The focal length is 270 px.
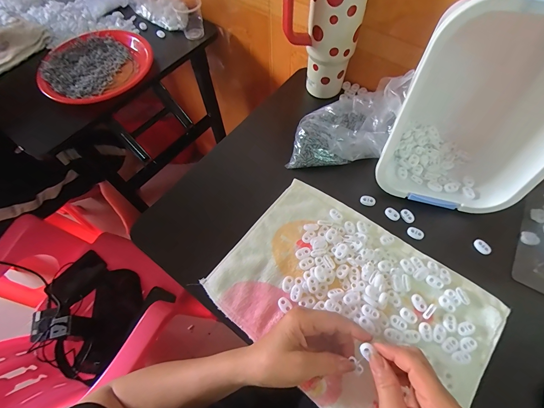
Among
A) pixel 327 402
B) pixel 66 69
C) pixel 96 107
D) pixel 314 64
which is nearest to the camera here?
pixel 327 402

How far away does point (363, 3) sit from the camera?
40.6cm

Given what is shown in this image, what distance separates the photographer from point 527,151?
1.189ft

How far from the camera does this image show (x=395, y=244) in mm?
392

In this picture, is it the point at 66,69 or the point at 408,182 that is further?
the point at 66,69

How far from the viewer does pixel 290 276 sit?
1.207 feet

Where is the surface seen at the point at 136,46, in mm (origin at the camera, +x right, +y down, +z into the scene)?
(-309, -356, 624)

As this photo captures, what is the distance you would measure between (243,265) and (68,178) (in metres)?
0.730

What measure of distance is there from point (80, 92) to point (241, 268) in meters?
0.531

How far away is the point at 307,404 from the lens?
1.456 ft

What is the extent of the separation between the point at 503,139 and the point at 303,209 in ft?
1.025

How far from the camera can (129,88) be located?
1.867 ft

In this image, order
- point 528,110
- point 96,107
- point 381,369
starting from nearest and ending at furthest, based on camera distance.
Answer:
point 381,369 < point 528,110 < point 96,107

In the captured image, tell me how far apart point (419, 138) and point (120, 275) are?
895 mm

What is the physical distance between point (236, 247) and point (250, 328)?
0.113 metres

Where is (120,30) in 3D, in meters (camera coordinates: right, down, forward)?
(-0.377, -0.431, 0.684)

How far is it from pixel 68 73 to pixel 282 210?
1.952 ft

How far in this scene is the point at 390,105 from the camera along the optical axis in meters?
0.409

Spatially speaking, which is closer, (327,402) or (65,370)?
(327,402)

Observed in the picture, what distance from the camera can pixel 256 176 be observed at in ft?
2.124

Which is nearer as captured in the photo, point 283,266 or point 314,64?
point 283,266

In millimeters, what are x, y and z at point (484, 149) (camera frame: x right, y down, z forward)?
(339, -85, 434)

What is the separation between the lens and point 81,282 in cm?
84.6
